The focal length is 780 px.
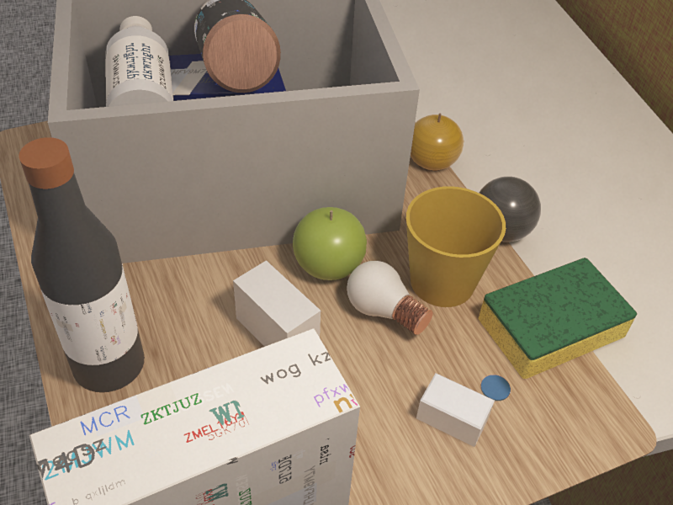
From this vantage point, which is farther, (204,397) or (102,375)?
(102,375)

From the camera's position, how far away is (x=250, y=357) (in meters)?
0.427

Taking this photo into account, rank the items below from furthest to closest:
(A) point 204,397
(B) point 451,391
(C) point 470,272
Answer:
(C) point 470,272 → (B) point 451,391 → (A) point 204,397

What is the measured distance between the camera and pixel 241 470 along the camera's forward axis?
15.66 inches

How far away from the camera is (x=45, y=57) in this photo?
2.370 meters

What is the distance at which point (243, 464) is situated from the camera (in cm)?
39.4

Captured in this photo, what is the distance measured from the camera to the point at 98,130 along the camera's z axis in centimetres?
62.1

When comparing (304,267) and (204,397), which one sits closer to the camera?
(204,397)

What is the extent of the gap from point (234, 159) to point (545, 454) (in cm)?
35.3

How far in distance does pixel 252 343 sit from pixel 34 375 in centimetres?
109.7

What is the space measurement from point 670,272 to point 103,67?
597mm

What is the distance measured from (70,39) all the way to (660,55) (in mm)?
676

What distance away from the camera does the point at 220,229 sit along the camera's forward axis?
0.729 meters

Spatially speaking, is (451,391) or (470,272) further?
(470,272)

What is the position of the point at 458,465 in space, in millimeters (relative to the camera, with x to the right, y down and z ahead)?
(96, 166, 610)

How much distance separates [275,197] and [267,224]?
1.37 inches

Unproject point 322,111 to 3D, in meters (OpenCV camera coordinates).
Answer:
(-0.012, -0.117, 0.651)

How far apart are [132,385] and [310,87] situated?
1.269ft

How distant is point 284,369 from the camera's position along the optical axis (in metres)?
0.423

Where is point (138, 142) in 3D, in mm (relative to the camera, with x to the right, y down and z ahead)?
(-162, -90, 637)

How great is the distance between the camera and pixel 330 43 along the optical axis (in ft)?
2.699

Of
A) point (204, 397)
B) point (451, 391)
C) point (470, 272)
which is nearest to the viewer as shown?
point (204, 397)

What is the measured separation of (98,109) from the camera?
61.9 cm
